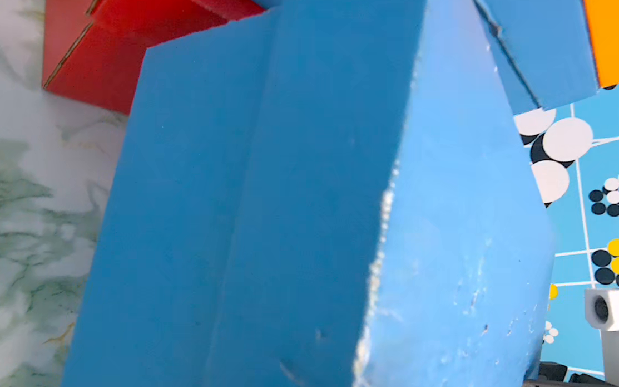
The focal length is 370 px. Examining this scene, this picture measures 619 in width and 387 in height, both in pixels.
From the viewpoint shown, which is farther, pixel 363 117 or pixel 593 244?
pixel 593 244

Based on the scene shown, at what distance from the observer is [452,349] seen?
117 mm

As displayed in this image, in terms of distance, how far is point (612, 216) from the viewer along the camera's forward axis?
0.682m

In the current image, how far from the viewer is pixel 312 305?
80mm

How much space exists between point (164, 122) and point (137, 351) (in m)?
0.070

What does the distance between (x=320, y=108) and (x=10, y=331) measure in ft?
0.652

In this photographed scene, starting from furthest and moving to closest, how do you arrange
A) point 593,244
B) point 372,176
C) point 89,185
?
point 593,244 > point 89,185 > point 372,176

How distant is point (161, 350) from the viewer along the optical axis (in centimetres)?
10.4

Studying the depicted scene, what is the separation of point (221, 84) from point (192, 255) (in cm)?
4.9

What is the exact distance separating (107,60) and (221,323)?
159 mm

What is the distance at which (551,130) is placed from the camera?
0.772 metres

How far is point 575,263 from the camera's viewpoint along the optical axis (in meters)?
0.700

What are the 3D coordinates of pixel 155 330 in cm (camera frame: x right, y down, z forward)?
(-4.6, 3.8, 10.7)

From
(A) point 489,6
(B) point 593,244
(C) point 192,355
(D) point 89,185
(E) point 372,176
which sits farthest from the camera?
(B) point 593,244

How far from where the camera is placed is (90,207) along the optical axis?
0.223m

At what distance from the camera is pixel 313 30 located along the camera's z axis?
0.092 metres

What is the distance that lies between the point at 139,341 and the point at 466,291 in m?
0.106

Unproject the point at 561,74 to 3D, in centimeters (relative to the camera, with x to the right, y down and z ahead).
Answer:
(17.4, -7.5, 27.4)

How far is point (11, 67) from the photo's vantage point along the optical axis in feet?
0.675

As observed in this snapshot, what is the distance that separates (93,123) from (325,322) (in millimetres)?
220

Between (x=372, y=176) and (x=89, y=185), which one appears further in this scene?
(x=89, y=185)

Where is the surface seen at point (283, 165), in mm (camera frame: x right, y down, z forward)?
(-6, -6, 89)

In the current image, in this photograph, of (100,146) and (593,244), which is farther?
(593,244)
